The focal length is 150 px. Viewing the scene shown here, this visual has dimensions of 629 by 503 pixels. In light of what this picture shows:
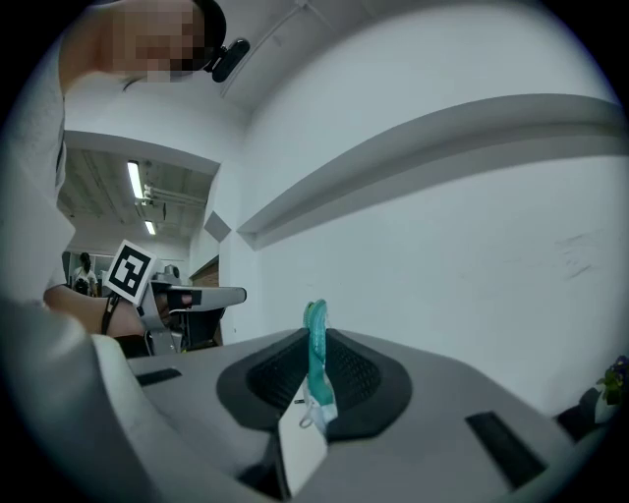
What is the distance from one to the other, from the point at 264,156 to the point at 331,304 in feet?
3.264

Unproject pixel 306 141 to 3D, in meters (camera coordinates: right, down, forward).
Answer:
(-0.049, -0.522, 0.594)

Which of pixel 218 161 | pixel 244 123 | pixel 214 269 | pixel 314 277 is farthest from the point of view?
pixel 214 269

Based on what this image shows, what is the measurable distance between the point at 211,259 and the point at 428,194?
221.5 cm

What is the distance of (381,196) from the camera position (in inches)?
20.74

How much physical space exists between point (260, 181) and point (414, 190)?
32.59 inches

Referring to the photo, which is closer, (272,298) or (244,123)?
(272,298)

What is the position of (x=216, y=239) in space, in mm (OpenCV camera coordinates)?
(-944, -139, 1247)

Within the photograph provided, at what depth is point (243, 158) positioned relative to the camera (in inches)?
46.86

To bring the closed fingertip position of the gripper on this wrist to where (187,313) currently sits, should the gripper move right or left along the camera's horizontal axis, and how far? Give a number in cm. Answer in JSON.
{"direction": "left", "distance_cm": 18.0}

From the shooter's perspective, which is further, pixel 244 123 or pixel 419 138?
pixel 244 123

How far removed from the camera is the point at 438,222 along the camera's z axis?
1.292 feet

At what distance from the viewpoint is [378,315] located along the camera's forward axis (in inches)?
19.61

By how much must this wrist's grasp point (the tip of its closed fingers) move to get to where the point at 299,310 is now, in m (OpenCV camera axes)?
(-0.086, 0.254, 0.658)

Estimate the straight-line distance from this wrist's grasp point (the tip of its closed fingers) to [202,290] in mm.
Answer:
147

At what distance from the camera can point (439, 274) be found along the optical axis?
1.258 feet

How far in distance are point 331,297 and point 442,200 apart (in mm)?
564

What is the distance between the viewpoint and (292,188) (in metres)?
0.636

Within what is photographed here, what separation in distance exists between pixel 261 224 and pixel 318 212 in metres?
0.486

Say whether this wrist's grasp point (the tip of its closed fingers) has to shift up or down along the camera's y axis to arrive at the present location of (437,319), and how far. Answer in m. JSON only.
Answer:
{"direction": "down", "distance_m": 0.156}

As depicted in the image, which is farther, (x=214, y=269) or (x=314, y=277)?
(x=214, y=269)

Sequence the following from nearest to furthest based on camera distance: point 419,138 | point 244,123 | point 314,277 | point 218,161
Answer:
point 419,138 → point 314,277 → point 218,161 → point 244,123

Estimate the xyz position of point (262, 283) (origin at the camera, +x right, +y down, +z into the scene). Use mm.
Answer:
(-388, 214, 1027)

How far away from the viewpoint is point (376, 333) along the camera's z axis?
19.41 inches

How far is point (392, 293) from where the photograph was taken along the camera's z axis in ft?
1.564

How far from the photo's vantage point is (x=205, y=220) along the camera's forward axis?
113.7 cm

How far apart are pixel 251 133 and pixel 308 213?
1.269 metres
